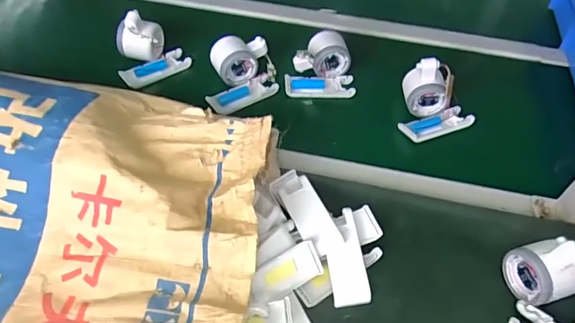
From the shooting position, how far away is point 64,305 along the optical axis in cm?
41.7

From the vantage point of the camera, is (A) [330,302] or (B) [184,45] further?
(B) [184,45]

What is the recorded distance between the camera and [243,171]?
48.9 centimetres

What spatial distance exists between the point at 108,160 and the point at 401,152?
0.406m

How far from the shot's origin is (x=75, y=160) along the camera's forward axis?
17.77 inches

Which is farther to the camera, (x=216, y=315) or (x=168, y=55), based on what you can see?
(x=168, y=55)

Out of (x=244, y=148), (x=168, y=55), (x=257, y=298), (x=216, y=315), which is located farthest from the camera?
(x=168, y=55)

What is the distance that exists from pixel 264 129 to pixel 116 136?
0.526ft

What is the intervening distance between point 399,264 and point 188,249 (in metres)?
0.228

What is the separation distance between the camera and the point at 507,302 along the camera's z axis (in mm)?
470

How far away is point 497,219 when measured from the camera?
515mm

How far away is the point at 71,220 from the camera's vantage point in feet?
1.479

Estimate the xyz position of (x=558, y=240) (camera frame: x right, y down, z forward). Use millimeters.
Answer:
(267, 78, 439)

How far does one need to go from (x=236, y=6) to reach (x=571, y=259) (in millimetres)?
645

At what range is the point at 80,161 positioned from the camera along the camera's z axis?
0.449m

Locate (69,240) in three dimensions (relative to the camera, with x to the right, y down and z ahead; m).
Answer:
(-0.220, 0.080, 0.449)

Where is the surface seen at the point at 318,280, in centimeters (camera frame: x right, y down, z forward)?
(3.2, 12.5, 46.8)

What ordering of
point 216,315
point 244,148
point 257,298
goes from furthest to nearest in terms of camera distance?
1. point 244,148
2. point 257,298
3. point 216,315

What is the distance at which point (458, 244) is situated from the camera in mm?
503

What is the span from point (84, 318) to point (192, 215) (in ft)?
0.439

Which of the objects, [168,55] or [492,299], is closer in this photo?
[492,299]

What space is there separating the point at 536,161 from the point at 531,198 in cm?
18.4

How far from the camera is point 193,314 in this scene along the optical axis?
0.403m
